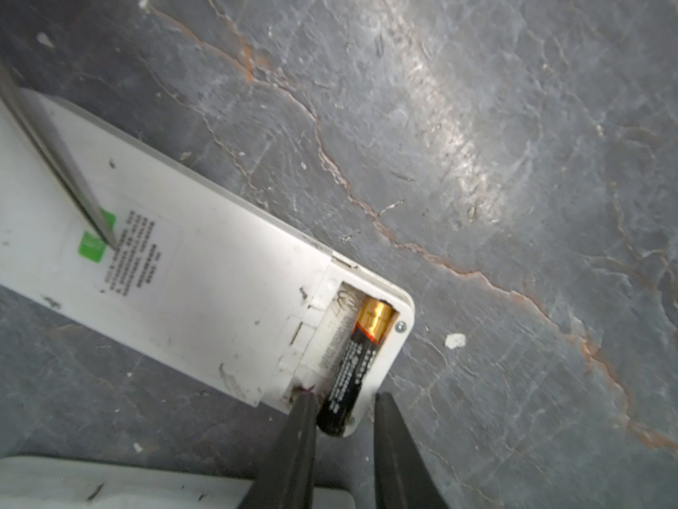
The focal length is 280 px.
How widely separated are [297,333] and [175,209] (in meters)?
0.052

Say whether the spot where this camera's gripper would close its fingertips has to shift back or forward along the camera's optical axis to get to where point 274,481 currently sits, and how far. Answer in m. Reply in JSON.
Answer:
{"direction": "back", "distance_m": 0.034}

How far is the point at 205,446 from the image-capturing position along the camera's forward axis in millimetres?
118

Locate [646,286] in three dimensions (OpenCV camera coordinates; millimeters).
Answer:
(120, 12, 108)

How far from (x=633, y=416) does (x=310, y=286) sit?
14.5 cm

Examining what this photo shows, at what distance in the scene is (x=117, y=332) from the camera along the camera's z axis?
0.304 feet

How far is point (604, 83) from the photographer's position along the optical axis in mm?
96

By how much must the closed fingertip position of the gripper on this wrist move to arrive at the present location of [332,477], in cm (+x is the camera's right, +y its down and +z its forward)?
(-0.4, 3.8, 2.5)

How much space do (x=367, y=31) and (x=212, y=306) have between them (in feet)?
0.323

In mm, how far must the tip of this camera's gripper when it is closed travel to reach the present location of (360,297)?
35

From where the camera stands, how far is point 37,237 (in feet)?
0.282

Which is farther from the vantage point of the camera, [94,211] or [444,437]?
[444,437]

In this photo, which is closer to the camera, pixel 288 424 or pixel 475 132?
pixel 288 424

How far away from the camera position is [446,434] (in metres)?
0.118

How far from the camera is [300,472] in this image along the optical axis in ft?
0.224

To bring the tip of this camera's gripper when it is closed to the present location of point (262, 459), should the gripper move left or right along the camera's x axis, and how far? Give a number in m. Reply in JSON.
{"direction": "left", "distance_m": 0.033}

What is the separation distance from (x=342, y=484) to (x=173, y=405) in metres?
0.075

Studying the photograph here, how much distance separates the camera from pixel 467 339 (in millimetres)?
111

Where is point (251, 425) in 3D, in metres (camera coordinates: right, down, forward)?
(-0.035, 0.063, 0.116)

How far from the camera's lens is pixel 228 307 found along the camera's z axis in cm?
9.1

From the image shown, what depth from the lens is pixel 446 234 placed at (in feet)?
0.342

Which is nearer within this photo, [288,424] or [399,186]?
[288,424]

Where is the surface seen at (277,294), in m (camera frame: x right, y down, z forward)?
(-0.019, 0.012, 0.091)

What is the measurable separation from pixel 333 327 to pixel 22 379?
4.74 inches

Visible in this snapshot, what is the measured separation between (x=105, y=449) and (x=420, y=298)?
0.449 feet
